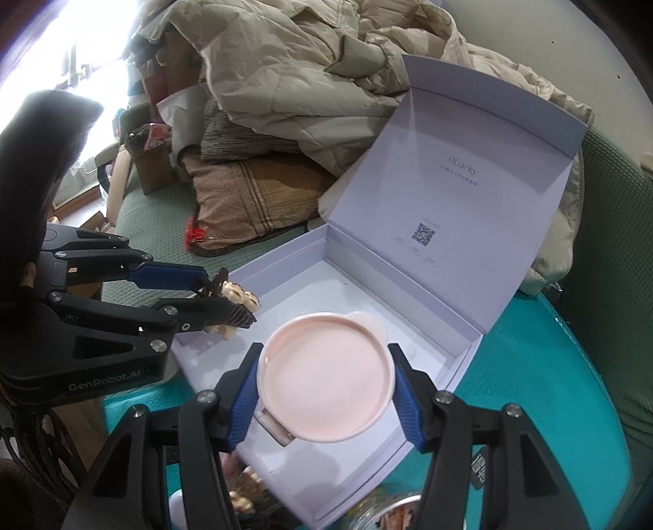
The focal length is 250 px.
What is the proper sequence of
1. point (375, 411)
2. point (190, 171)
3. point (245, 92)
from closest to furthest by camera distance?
point (375, 411)
point (245, 92)
point (190, 171)

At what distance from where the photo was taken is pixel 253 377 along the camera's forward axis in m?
0.10

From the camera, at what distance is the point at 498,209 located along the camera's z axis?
20.9cm

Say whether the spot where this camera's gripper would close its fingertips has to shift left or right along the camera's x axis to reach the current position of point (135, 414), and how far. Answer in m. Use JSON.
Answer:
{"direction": "left", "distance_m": 0.066}

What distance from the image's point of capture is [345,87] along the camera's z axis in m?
0.24

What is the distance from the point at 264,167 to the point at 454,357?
35.6cm

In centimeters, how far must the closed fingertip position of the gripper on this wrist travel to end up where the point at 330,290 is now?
17.5

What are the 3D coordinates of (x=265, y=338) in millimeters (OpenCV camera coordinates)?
(-62, 62, 254)

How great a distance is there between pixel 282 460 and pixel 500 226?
31.3cm

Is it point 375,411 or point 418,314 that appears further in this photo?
point 418,314

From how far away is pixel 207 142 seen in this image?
30.0 centimetres

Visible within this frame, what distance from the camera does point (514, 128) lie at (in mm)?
179

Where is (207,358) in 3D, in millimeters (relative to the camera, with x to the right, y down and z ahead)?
(-123, 83, 233)

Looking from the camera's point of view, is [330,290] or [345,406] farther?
[330,290]

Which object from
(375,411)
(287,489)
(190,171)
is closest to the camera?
(375,411)

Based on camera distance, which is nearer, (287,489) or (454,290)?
(287,489)

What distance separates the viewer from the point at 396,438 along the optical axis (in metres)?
0.20

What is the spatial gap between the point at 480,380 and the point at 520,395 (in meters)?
0.08

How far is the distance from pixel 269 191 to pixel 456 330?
0.983 feet

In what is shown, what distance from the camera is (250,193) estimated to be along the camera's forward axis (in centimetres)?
33.0

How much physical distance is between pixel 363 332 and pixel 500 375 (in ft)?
0.92

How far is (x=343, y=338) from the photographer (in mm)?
109

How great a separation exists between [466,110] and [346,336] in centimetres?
28.4

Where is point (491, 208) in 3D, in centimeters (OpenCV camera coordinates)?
(17.4, -7.4, 21.3)

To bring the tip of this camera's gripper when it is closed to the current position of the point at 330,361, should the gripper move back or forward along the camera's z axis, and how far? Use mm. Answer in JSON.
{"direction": "back", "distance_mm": 25}

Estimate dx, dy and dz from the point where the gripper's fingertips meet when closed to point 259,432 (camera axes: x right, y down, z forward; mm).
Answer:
(-62, 107, 69)

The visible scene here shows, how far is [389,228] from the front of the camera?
0.886 ft
